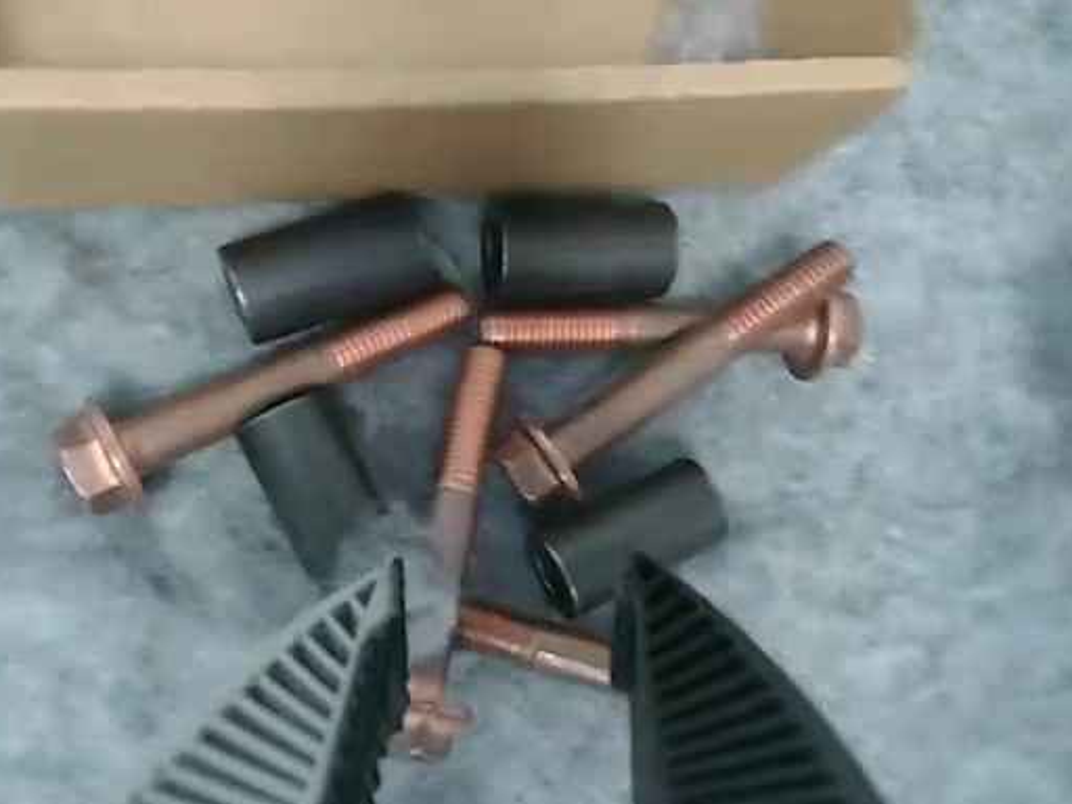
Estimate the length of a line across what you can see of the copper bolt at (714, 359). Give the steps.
Real span ≈ 7.6 cm
Opposite edges: (511, 481), (844, 283)
Span in pixels = √((844 − 511)² + (481 − 283)²) = 387 px
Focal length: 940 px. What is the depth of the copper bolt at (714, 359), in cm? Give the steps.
Distance = focal length × real span / span in pixels = 940 × 7.6 / 387 = 18.5 cm
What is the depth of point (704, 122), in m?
0.16
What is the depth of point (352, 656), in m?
0.11
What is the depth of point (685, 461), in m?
0.18
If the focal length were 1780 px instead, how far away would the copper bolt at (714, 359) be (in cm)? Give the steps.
Distance = focal length × real span / span in pixels = 1780 × 7.6 / 387 = 35.0 cm
